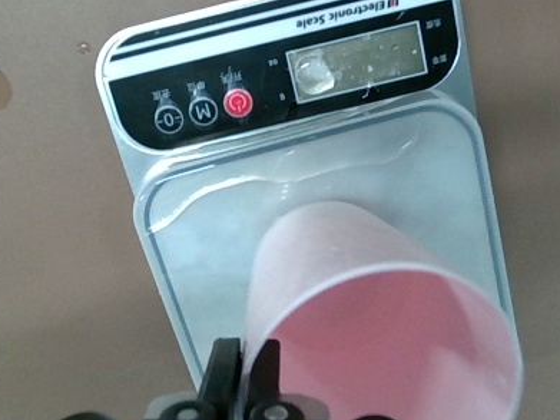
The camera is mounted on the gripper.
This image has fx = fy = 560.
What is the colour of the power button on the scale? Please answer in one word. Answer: Red
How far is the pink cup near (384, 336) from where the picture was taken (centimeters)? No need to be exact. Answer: Close to 23 centimetres.
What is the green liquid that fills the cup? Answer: The cup appears empty.
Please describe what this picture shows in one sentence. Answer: A black gripper holds the rim of a pink cup over an electronic scale with water on it, which rests on a brown surface.
